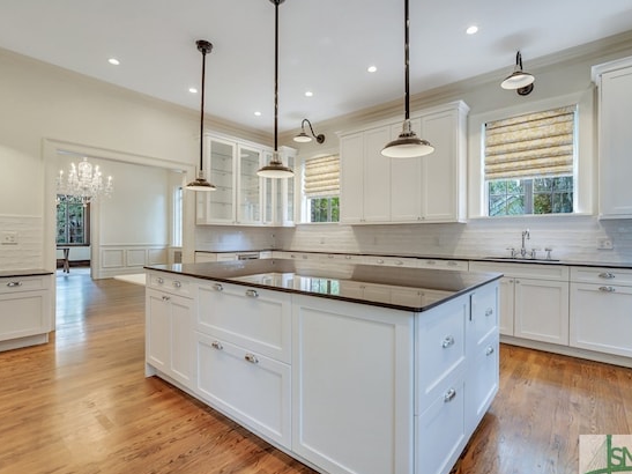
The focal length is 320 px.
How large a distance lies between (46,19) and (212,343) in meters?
3.28

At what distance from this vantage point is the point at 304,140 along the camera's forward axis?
3.27 m

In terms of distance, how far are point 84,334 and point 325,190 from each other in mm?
3861

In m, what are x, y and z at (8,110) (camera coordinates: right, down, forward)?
(-3.26, -1.35, 3.58)

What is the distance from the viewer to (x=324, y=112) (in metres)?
5.19

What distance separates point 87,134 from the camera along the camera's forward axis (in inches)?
161

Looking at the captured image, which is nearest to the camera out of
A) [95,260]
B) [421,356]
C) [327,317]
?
[421,356]

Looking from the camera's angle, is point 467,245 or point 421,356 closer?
point 421,356

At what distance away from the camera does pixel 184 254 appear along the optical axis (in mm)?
5135

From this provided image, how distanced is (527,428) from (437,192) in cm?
273

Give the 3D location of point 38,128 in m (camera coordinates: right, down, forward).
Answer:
(-3.11, -1.22, 3.77)

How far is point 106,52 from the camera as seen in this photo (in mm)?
3511

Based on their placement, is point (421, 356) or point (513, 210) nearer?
point (421, 356)

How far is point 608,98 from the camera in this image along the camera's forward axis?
9.54 ft

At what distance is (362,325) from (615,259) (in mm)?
3294

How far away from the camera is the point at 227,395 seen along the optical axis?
6.52 feet

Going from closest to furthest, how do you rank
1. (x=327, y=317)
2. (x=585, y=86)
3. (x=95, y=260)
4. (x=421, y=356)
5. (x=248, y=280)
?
(x=421, y=356) < (x=327, y=317) < (x=248, y=280) < (x=585, y=86) < (x=95, y=260)

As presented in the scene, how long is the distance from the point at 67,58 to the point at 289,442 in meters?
4.41

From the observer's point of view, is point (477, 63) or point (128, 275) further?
point (128, 275)

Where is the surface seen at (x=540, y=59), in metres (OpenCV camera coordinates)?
(2.45, -1.94, 3.44)

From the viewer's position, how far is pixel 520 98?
3.66m

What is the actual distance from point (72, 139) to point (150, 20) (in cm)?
192

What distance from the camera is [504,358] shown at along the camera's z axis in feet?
9.75
